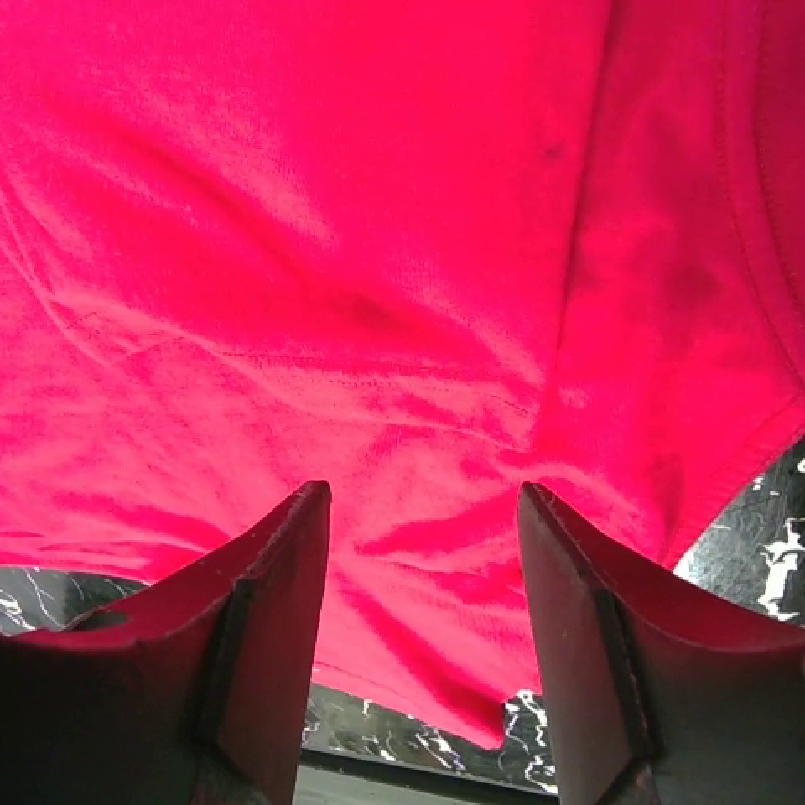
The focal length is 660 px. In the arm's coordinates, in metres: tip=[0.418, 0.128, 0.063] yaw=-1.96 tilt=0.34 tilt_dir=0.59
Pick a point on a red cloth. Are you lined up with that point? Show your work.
Red cloth: at (428, 255)
Going straight down, the gripper lands at: (469, 377)
Offset right in the picture ~ -0.012 m
Offset up in the picture ~ 0.035 m
Picture right, in the arm's axes = (cos(yaw), sin(yaw)) = (cos(-1.96), sin(-1.96)) = (-0.379, -0.925)
Picture up, in the arm's axes = (-sin(yaw), cos(yaw)) = (0.925, -0.379)
Move = offset right * picture right + offset up * picture up = -0.012 * (-0.379, -0.925) + 0.035 * (0.925, -0.379) = (0.037, -0.002) m
New position = tip + move = (0.418, 0.128) + (0.037, -0.002) = (0.455, 0.126) m
Distance to move = sqrt(0.037**2 + (-0.002)**2) = 0.037 m
Lined up (within 0.02 m)? 0.037 >= 0.02, so no
